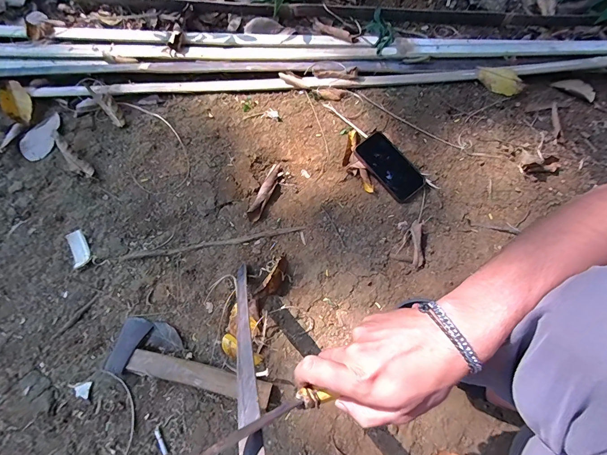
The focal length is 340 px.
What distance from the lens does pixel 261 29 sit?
83.7 cm

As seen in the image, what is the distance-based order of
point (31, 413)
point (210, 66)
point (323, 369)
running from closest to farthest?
point (323, 369) → point (31, 413) → point (210, 66)

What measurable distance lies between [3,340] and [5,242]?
0.604 ft

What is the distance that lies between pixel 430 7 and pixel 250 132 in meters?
0.574

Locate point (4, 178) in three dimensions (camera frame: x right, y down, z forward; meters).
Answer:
(-0.607, -0.099, 0.687)

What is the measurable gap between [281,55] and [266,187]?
1.161ft

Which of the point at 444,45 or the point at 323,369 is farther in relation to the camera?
the point at 444,45

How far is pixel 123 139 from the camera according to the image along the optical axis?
718 millimetres

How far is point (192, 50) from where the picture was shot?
31.51 inches

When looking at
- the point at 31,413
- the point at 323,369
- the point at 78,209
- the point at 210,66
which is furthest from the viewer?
the point at 210,66

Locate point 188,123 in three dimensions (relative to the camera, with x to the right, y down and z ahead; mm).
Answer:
(-250, -227, 736)

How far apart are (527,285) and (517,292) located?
0.040 feet

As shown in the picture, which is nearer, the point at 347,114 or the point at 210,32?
the point at 347,114

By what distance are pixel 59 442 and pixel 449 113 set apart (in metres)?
0.945

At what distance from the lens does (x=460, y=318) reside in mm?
270

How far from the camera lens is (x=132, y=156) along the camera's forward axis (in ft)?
2.305

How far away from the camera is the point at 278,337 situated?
0.590m

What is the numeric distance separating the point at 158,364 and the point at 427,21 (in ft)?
3.156

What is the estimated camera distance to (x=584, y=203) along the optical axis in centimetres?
31.5

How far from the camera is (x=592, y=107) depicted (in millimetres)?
760

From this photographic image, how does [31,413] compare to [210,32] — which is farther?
[210,32]

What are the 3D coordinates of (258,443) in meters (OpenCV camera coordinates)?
(-0.035, 0.171, 0.268)

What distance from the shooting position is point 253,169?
0.694 metres
